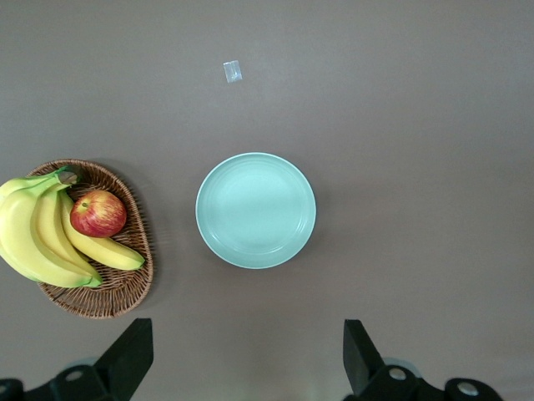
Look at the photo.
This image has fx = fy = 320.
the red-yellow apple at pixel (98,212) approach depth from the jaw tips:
12.6 in
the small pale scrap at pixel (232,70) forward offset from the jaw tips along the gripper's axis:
14.4 in
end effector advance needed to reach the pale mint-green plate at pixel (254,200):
15.4 in
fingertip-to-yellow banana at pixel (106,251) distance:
17.1 in
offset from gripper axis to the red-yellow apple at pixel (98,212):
9.7 in left and 0.8 in up
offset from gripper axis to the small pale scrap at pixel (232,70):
1.9 in left and 9.5 in up
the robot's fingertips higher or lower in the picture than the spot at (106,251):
lower
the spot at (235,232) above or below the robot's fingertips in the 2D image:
above
